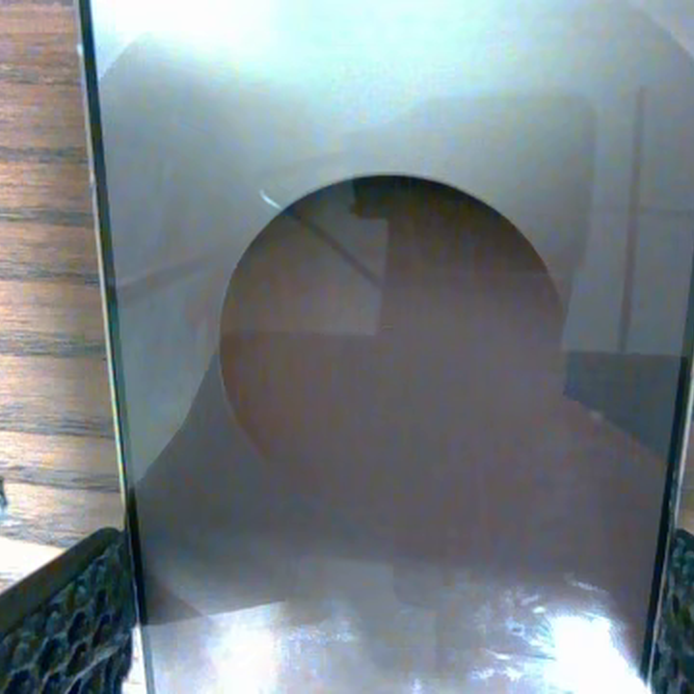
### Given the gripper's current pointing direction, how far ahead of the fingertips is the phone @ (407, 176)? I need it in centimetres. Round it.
1 cm.

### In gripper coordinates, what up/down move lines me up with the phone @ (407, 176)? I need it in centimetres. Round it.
6 cm up.

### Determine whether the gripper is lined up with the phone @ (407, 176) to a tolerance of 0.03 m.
No.

